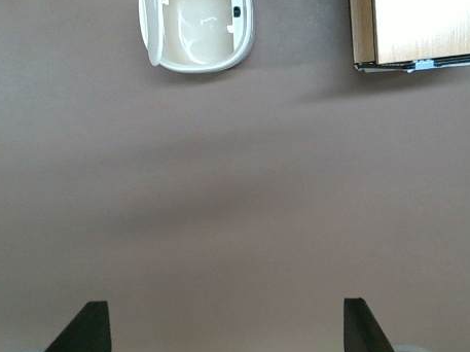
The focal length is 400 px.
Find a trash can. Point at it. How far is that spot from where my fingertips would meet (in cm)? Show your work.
Where the fingertips would meet: at (230, 295), depth ≈ 15.5 cm
Trash can: at (197, 11), depth ≈ 58.3 cm
Forward = object depth - fingertip depth = 58.3 - 15.5 = 42.8 cm
Right of the fingertips ≈ -7.5 cm
Down from the fingertips ≈ -27.1 cm
Straight-line distance = √(forward² + right² + down²) = √(42.8² + (-7.5)² + (-27.1)²) = 51.2 cm
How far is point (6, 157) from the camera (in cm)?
65.9
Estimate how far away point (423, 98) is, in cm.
59.1
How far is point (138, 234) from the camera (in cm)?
67.3
